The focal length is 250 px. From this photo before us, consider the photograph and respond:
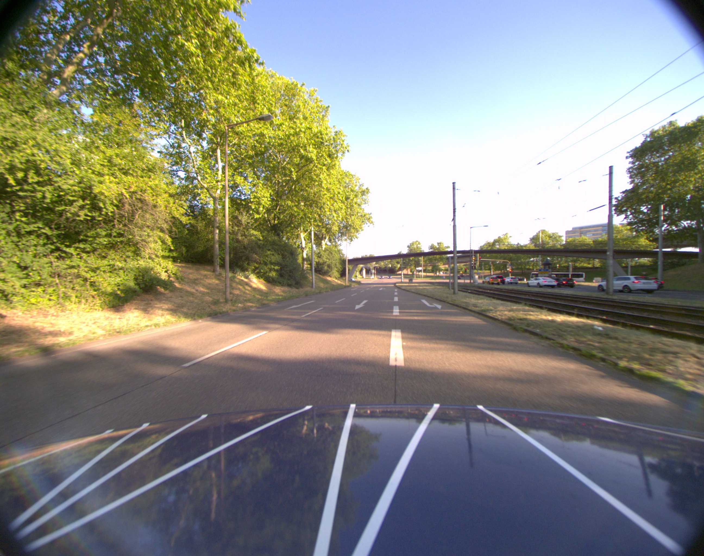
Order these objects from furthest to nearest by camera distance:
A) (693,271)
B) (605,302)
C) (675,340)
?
(693,271), (605,302), (675,340)

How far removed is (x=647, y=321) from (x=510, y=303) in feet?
18.3

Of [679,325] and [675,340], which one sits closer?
[675,340]

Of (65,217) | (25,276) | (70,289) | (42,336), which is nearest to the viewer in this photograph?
(42,336)

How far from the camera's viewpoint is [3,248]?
7531mm

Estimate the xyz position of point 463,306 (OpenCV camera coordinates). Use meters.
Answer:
(5.41, 1.28, 12.15)

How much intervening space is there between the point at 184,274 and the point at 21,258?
9.14 meters

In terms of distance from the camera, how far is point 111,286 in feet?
29.7

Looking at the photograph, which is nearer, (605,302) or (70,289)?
(70,289)

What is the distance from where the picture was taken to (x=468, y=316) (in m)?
10.1

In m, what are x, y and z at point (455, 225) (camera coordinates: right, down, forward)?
(7.28, -3.93, 17.62)

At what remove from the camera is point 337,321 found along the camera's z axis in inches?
383

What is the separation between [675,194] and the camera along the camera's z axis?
35.1 m

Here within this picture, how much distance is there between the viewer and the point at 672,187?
3261cm

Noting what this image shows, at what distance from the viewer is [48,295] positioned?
27.3 ft

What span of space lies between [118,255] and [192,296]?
4.05m

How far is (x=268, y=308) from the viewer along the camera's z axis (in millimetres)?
14958

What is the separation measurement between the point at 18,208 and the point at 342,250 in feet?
146

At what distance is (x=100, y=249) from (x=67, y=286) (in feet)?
5.36

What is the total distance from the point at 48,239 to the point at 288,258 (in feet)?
59.4

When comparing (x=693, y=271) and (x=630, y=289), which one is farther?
(x=693, y=271)

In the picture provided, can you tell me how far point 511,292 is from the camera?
24026mm

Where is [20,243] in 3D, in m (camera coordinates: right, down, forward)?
(-11.29, -1.28, 8.38)
